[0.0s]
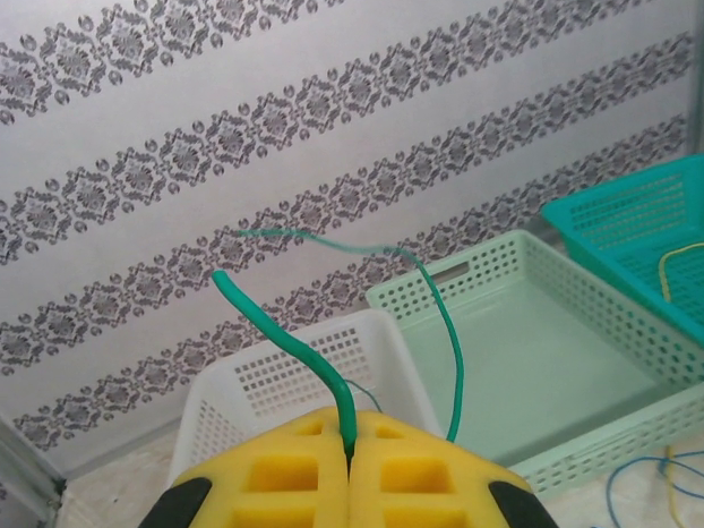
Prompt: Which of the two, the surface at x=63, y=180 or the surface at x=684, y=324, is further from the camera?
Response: The surface at x=63, y=180.

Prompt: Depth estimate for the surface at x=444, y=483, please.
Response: 6.9 centimetres.

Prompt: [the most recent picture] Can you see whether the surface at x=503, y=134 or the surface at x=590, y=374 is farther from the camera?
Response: The surface at x=503, y=134.

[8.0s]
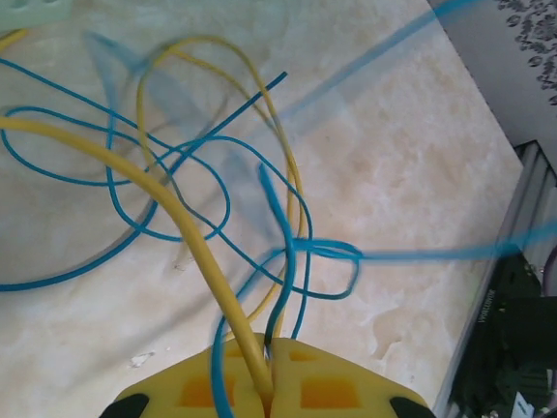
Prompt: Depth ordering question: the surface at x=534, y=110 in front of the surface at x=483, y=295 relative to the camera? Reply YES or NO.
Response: NO.

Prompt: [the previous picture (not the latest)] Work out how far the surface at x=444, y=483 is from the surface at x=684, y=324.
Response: 44.0 centimetres.

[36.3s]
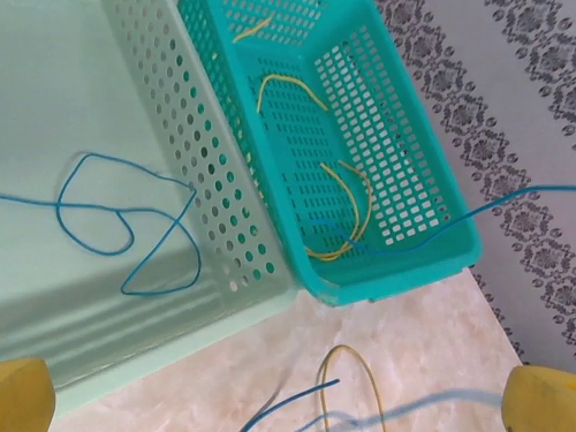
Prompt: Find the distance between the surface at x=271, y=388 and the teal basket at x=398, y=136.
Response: 30.5 centimetres.

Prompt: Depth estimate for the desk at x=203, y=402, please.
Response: 32.6 centimetres.

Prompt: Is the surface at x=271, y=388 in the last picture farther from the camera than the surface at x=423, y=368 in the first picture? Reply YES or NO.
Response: NO.

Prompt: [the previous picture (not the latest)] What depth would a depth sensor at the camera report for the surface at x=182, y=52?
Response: 23.5 centimetres.

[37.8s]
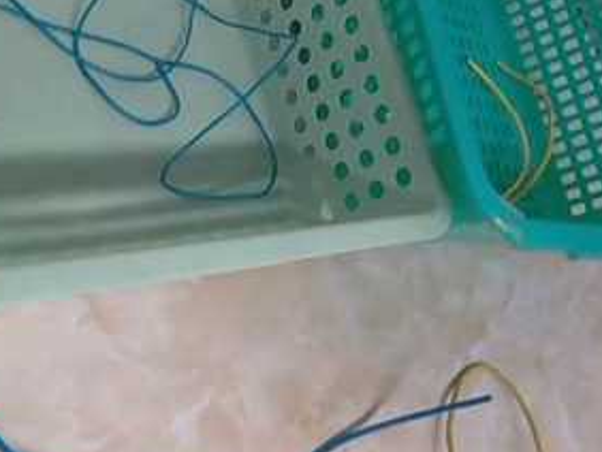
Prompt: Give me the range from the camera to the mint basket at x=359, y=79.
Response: 37.8 centimetres.

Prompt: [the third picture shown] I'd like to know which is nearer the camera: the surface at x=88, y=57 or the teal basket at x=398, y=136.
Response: The surface at x=88, y=57.

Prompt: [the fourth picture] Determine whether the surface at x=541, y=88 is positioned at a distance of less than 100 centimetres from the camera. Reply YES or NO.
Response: YES.

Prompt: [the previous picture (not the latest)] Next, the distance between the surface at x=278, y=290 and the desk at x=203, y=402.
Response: 10.1 centimetres.

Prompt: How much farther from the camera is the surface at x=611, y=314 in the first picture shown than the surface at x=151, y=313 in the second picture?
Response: 32.3 centimetres.

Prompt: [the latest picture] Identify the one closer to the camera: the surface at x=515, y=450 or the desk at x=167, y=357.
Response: The desk at x=167, y=357.

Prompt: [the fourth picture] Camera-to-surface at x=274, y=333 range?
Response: 38.3 centimetres.

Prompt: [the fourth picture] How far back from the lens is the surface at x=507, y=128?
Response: 56.3 centimetres.

